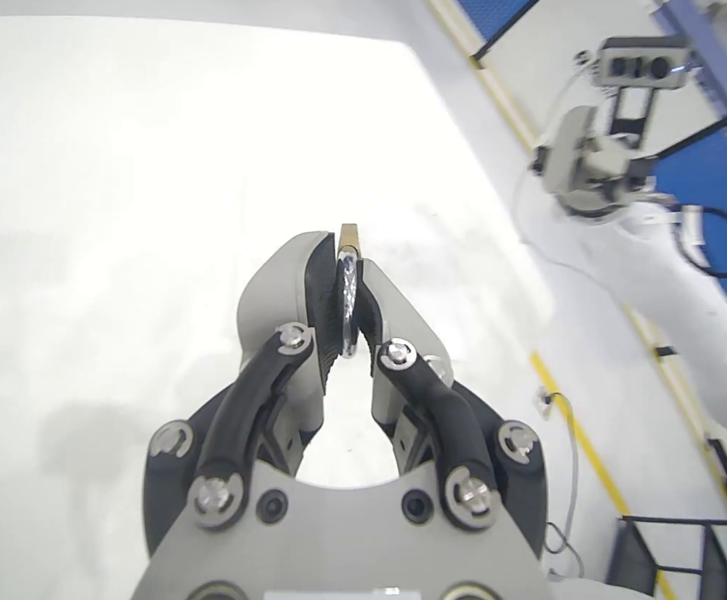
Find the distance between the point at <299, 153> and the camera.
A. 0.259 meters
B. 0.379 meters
B
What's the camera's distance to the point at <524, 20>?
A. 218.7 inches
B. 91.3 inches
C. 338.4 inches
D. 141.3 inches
B
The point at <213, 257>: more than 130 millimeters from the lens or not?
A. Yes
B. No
A
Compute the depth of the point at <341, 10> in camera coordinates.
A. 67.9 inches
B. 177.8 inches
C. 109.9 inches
A
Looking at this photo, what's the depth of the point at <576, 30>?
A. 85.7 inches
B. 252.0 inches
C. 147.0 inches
A
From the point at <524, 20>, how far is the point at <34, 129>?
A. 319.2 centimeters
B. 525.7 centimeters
A
